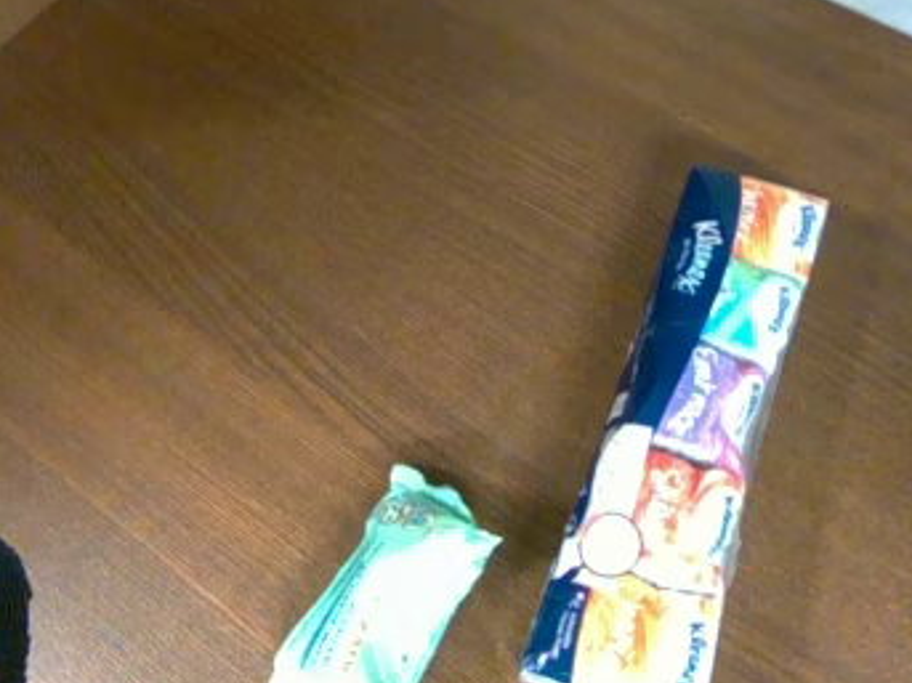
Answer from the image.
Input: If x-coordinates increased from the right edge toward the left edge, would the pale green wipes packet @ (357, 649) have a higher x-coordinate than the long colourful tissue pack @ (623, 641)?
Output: Yes.
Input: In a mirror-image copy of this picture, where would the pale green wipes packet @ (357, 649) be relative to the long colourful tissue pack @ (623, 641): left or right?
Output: Right.
